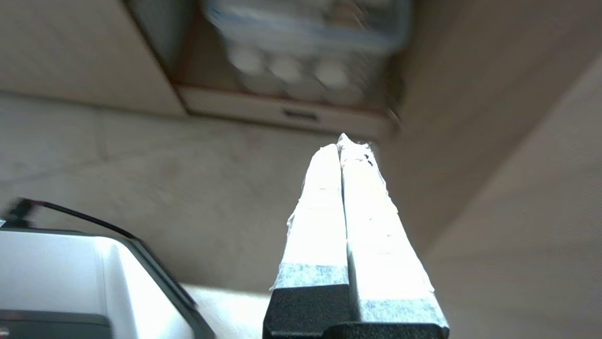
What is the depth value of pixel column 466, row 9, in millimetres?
About 370 mm

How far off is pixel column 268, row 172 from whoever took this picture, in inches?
About 29.0 in

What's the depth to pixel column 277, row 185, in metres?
About 0.728 m

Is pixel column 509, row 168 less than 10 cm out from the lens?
No

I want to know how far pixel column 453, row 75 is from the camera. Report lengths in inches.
About 15.4 in

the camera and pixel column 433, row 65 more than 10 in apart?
Yes

